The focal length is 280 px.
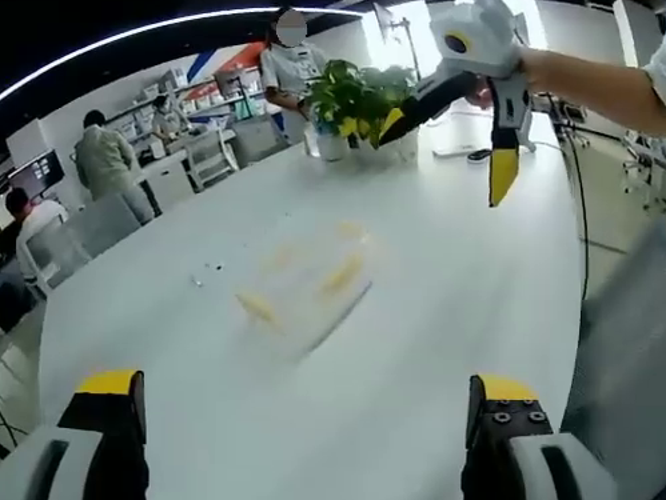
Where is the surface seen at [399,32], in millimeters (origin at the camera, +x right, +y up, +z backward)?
(636, 1911, -1903)

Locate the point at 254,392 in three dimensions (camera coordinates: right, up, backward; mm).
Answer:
(-87, -164, -284)

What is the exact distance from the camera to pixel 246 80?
4080mm

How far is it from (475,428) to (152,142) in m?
6.131

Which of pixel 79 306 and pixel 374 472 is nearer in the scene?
pixel 374 472

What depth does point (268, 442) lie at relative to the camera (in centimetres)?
23.0

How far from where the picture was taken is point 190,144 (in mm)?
2780

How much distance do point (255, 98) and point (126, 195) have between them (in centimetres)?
320.7

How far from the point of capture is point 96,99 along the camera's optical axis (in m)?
3.382

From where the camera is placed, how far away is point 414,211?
55.2cm

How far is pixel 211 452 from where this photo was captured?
0.220m

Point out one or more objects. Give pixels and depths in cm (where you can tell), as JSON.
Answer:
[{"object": "white table", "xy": [422, 356], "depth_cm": 28.6}, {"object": "grey chair", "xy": [649, 356]}, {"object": "clear plastic food container", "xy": [304, 286]}, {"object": "potted green plant", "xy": [354, 96], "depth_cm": 68.1}]

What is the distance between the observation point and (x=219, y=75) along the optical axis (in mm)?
3733

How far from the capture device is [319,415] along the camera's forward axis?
0.250 meters

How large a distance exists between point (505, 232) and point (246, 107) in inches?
190.10

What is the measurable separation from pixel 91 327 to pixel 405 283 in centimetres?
63.7

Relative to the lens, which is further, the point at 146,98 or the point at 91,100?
the point at 146,98

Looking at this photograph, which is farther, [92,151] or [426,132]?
[92,151]
